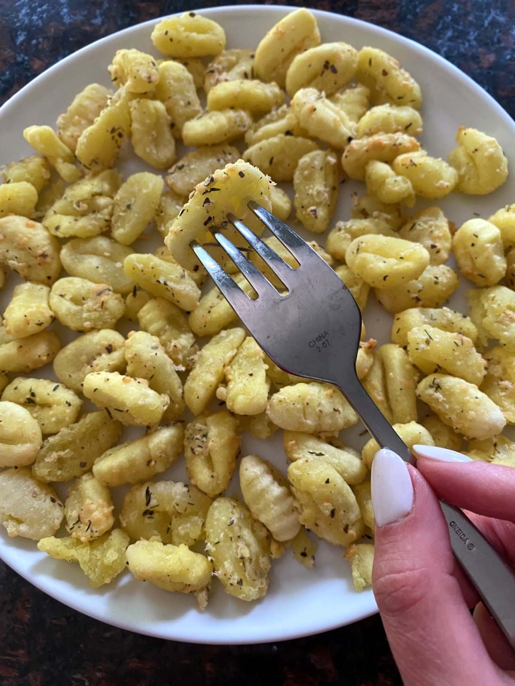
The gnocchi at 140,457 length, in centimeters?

3.0

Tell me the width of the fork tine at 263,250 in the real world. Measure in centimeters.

0.4

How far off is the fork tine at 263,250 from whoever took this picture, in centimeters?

23.6

